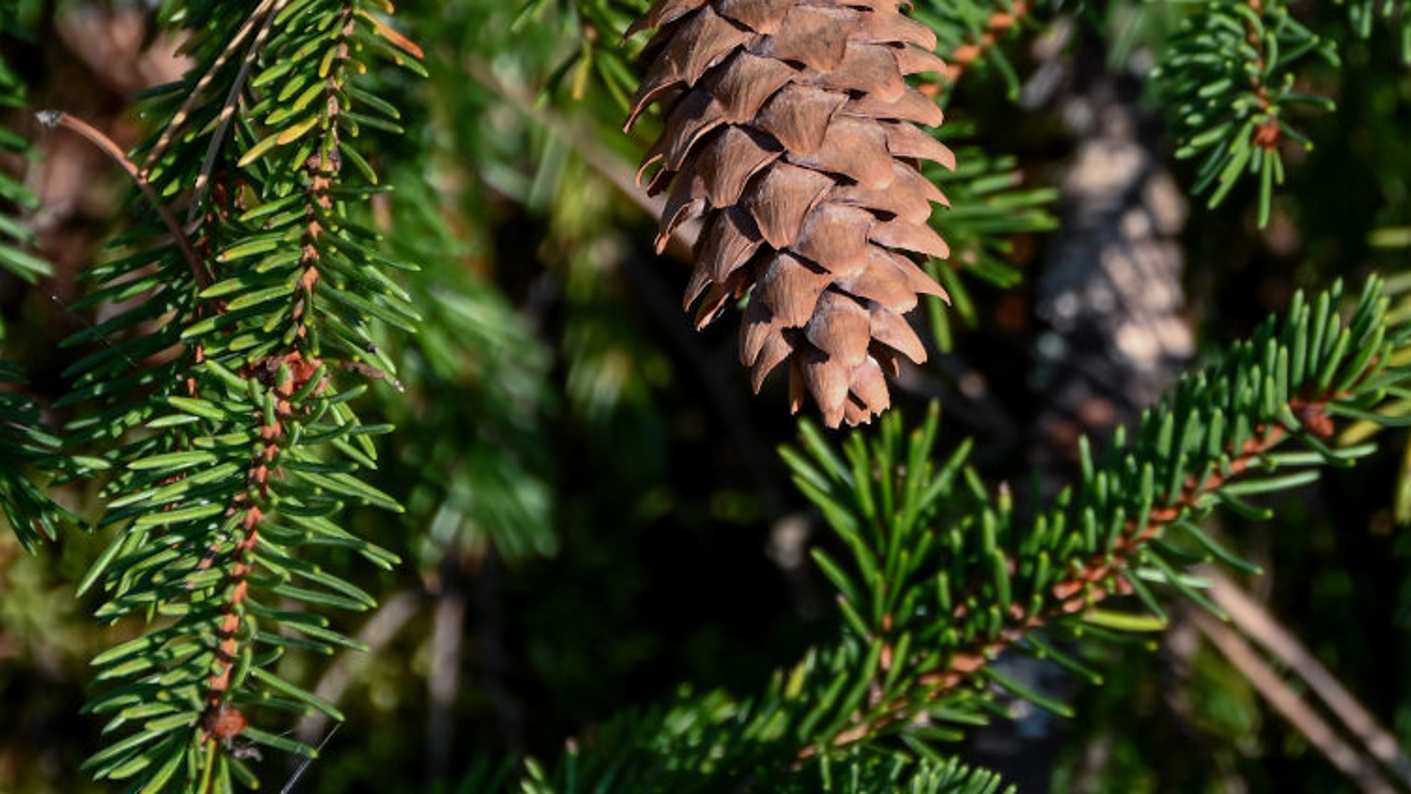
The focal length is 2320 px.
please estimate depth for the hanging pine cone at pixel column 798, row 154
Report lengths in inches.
~13.5 inches
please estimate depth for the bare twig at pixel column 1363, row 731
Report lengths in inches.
~20.8 inches
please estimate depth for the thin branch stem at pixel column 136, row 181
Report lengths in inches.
~14.7 inches
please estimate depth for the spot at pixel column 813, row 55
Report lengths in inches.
~13.5 inches
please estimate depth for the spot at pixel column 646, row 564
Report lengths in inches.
~24.1 inches
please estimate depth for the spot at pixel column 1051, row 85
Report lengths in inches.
~22.9 inches
